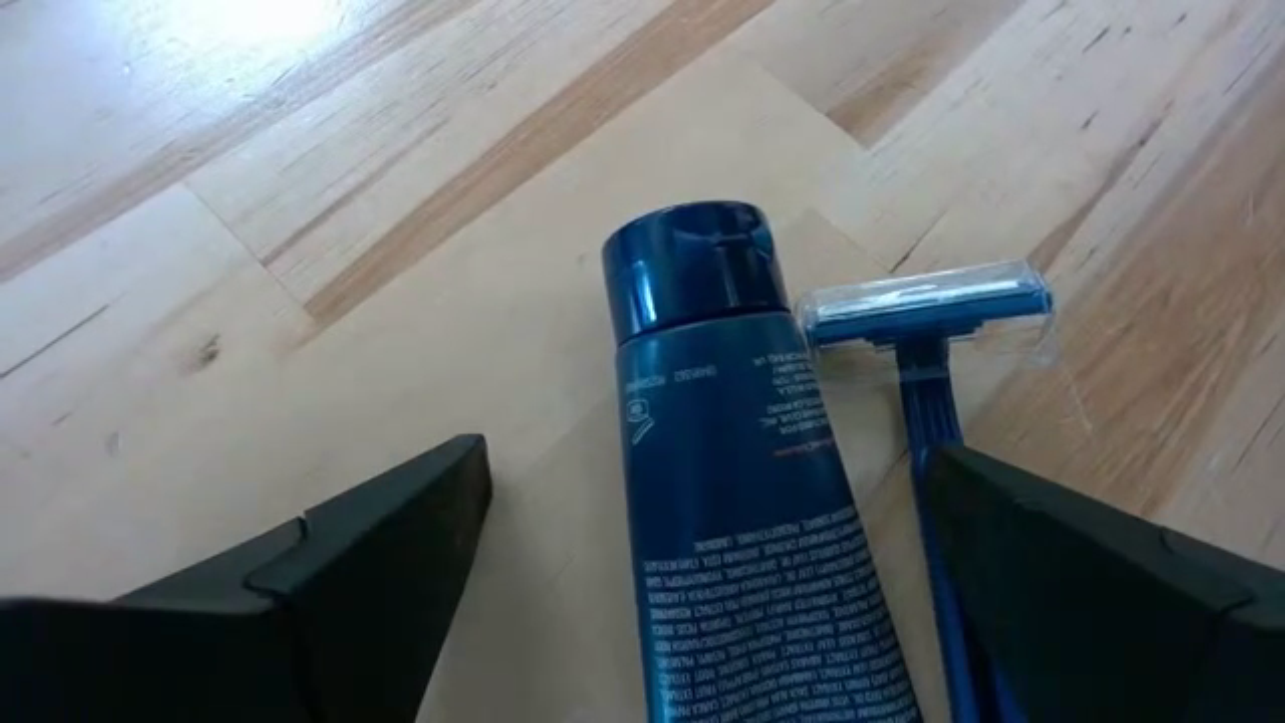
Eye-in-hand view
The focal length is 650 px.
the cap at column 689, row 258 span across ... 0.017 m.
